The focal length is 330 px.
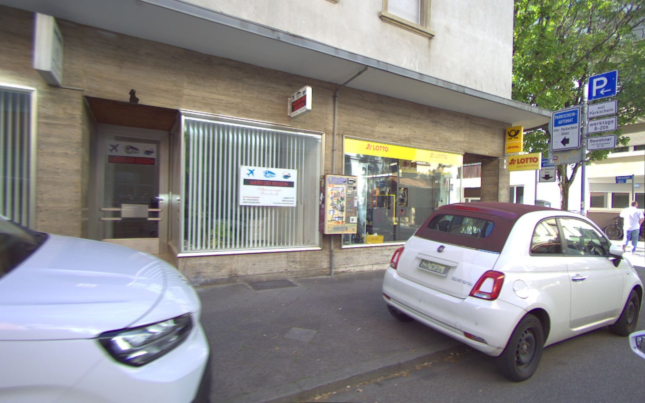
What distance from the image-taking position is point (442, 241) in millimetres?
3376

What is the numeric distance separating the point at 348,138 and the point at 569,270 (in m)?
4.18

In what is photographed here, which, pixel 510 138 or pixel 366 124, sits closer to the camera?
pixel 366 124

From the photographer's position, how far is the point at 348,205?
605cm

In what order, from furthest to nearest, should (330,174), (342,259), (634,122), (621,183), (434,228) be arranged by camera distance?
(621,183) > (634,122) > (342,259) > (330,174) > (434,228)

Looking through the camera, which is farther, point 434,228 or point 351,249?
point 351,249

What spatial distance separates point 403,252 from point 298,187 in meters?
3.69

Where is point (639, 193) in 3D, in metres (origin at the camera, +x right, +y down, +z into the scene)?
(18.04, -0.57, 19.00)

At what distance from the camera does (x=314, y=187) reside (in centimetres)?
627

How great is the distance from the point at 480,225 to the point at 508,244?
0.36 m

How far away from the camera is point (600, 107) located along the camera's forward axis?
558cm

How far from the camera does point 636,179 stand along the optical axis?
1717 centimetres

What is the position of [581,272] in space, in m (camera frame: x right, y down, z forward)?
(2.60, 0.67, 3.35)

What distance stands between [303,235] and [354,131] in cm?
228

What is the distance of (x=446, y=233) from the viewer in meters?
3.43

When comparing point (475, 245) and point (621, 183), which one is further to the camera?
point (621, 183)

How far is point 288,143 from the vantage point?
6536 millimetres

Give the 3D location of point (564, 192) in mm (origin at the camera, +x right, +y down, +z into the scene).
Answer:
(11457, -505, 15841)

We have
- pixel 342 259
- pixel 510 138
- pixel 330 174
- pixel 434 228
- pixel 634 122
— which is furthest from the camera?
pixel 634 122

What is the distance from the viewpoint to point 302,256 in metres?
6.00

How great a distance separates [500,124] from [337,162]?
5.37 m

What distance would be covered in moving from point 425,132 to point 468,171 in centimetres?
1816

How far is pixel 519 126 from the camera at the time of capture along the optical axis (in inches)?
338
